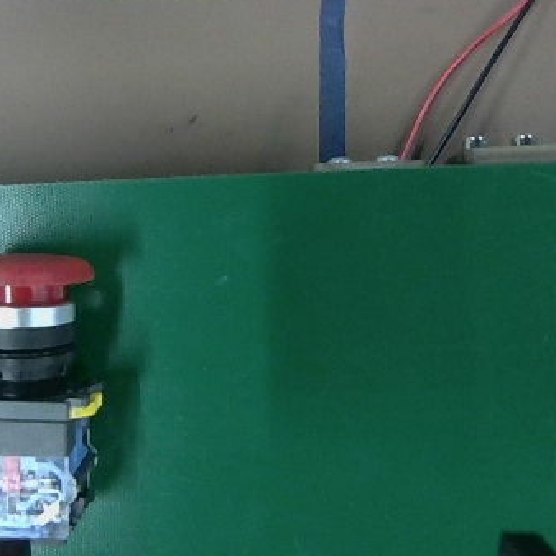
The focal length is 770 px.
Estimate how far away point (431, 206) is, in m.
0.226
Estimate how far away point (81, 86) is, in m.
0.306
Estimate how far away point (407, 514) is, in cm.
22.7
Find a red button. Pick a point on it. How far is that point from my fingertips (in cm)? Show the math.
Where the fingertips would meet: at (260, 553), depth ≈ 16.0 cm
Red button: at (15, 278), depth ≈ 21.5 cm
Forward = object depth - fingertip depth = 21.5 - 16.0 = 5.5 cm
Right of the fingertips ≈ -6.5 cm
Down from the fingertips ≈ -5.7 cm
Straight-line distance = √(forward² + right² + down²) = √(5.5² + (-6.5)² + (-5.7)²) = 10.2 cm
